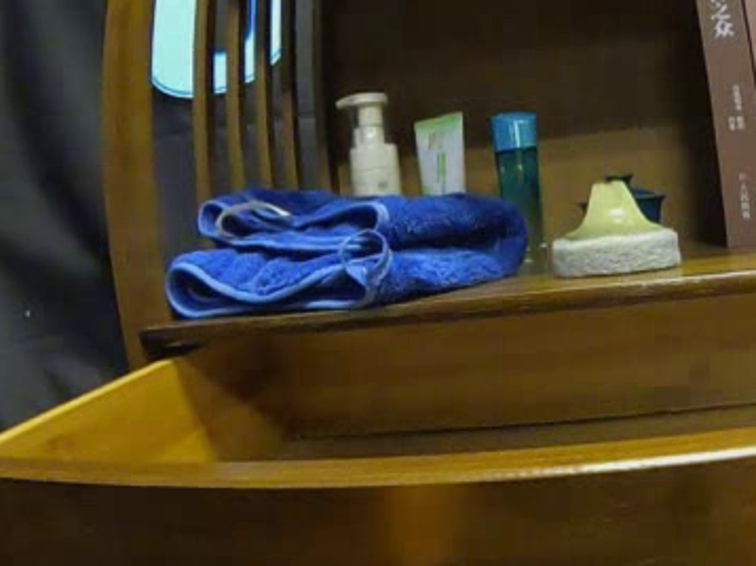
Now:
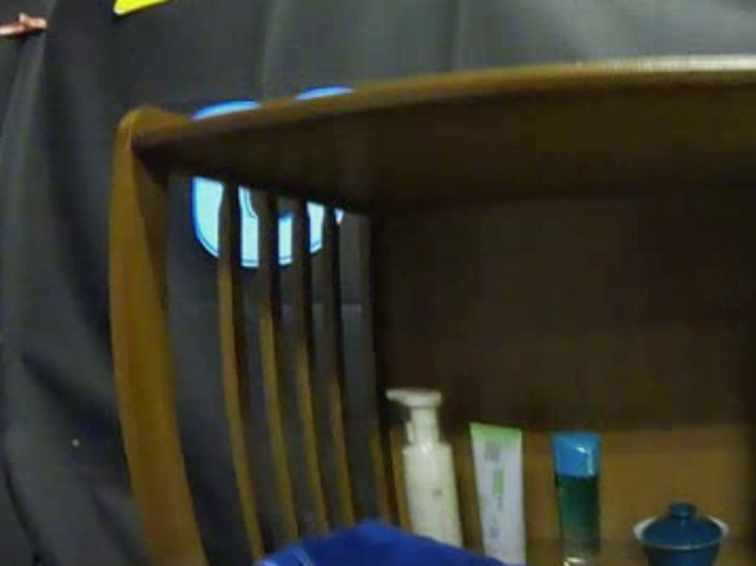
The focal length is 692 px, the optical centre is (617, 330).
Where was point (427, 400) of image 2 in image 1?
[372, 99]
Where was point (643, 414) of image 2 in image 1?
[576, 121]
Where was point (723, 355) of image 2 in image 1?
[647, 70]
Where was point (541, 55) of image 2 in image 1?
out of view
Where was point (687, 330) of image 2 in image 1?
[612, 51]
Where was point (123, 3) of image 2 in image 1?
out of view
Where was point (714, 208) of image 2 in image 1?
out of view
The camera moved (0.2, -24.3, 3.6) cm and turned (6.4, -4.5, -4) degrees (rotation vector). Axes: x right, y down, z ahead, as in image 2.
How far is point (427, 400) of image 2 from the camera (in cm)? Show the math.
Same point in image 1: (372, 99)
Lens distortion: too large to triangulate
Depth by eye ≈ 56.9 cm
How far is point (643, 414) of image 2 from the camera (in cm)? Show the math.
Same point in image 1: (576, 121)
Lens distortion: too large to triangulate
Depth by eye ≈ 63.8 cm
